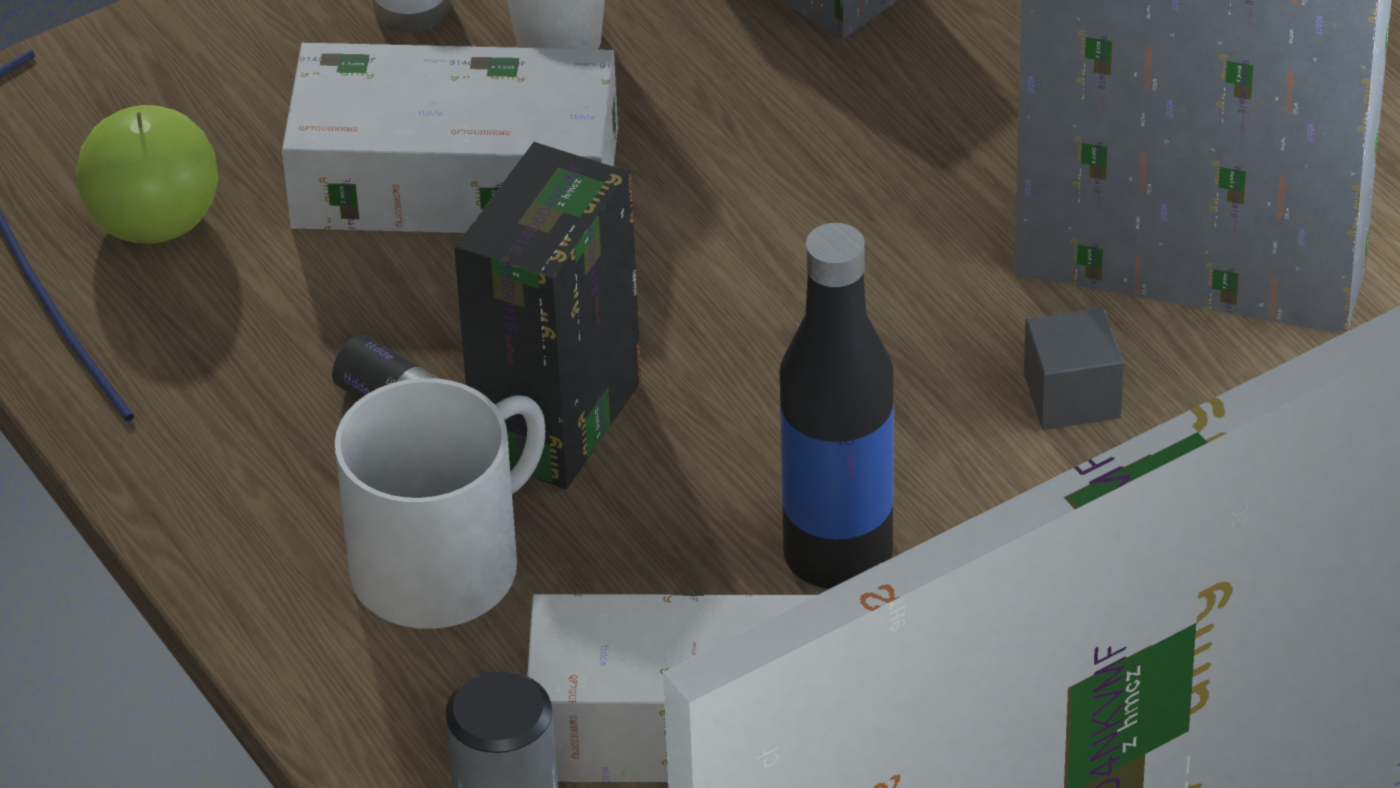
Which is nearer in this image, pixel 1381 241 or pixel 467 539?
pixel 467 539

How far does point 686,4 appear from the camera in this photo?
3.038 meters

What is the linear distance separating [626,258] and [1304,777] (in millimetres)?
580

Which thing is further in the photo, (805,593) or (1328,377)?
(805,593)

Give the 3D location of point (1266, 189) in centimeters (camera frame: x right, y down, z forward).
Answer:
(31.5, -11.4, 276.1)

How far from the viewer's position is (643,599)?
8.555ft

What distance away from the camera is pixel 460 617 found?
2.681 meters

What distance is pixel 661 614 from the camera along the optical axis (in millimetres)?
2600

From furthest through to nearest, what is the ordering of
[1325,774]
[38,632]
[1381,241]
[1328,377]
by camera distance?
[38,632] → [1381,241] → [1325,774] → [1328,377]

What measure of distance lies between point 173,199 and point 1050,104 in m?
0.508

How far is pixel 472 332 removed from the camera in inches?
106.20

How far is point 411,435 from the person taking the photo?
2703mm

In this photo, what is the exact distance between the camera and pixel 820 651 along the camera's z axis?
6.686 feet

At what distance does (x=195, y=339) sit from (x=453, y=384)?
233mm

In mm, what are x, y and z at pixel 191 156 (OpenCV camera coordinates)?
(-293, -137, 2860)

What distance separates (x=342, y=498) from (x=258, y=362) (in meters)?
0.198

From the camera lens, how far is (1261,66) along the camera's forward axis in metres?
2.699
